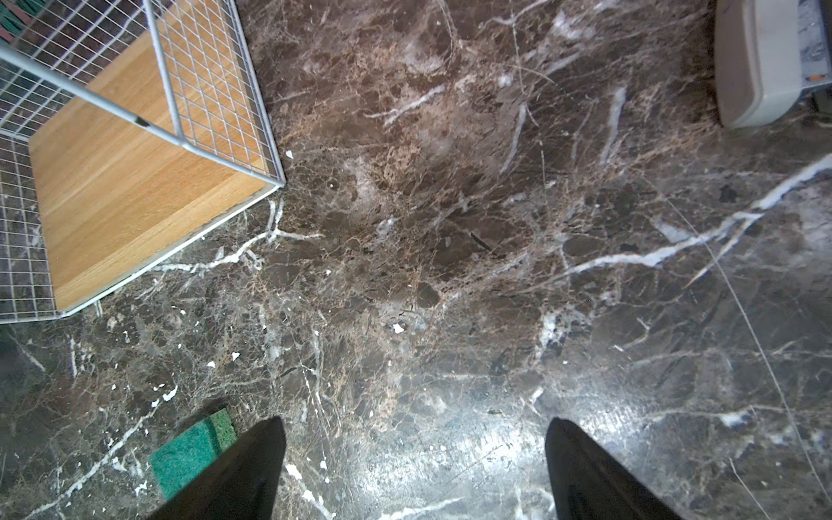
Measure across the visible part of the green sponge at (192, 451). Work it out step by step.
Actual size ≈ 7.6 cm
Edges: (156, 480), (231, 422)
Size in pixels = √((231 - 156)² + (480 - 422)²) = 95 px
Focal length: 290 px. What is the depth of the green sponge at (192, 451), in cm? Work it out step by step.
Depth = focal length × actual size / size in pixels = 290 × 7.6 / 95 = 23.2 cm
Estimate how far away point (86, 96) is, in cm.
12.3
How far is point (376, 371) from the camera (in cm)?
21.2
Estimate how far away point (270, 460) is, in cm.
8.7
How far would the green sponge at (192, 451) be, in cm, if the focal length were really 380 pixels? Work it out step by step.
Depth = focal length × actual size / size in pixels = 380 × 7.6 / 95 = 30.4 cm
